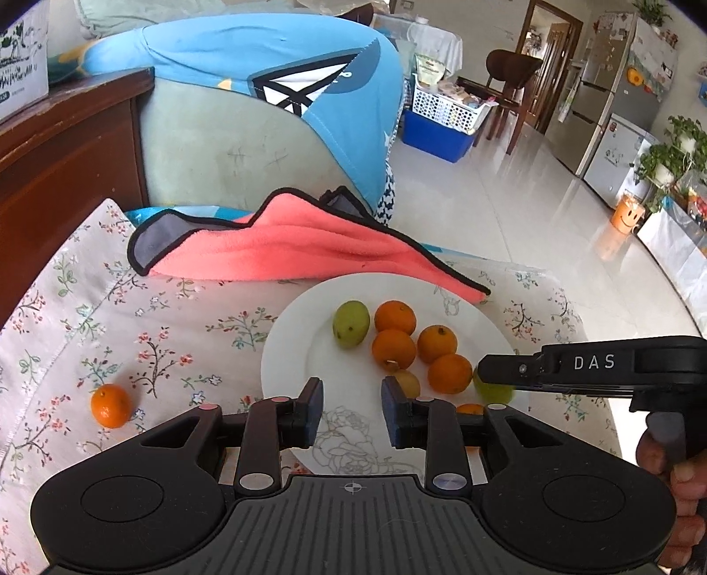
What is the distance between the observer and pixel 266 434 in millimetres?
80

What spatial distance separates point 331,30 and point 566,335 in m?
0.40

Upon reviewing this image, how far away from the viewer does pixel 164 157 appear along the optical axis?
338 millimetres

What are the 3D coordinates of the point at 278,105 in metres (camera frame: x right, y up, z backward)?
(-0.078, 0.206, -0.288)

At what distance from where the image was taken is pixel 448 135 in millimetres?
1479

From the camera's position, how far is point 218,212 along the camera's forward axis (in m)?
0.37

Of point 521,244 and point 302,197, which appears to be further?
point 521,244

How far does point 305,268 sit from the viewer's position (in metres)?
0.30

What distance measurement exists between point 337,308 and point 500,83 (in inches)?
123.29

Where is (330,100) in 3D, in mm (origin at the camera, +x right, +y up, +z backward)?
(-24, 205, -283)

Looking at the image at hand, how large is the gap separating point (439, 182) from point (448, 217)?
0.31m

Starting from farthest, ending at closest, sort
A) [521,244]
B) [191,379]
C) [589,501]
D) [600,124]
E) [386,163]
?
1. [600,124]
2. [521,244]
3. [386,163]
4. [191,379]
5. [589,501]

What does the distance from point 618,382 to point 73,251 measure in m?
0.40

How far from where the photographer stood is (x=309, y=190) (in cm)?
35.8

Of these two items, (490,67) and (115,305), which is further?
(490,67)

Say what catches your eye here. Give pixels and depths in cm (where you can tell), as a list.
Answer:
- wooden cabinet (66, 154)
- folded pink towel (286, 247): 29.2 cm
- white plate (301, 340): 24.0 cm

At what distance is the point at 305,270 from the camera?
0.975 feet

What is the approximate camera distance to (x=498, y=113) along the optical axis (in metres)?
2.20
